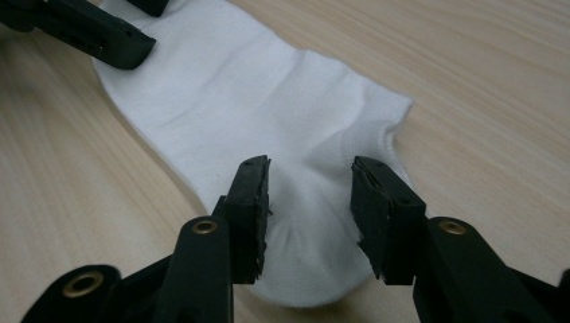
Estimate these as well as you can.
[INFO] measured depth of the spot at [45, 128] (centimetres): 14
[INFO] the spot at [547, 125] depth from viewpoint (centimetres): 13
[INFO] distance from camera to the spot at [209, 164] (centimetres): 11
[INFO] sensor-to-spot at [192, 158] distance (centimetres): 12
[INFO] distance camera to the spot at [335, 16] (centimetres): 17
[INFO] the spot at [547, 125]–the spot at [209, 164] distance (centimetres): 15
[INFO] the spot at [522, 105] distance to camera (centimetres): 13
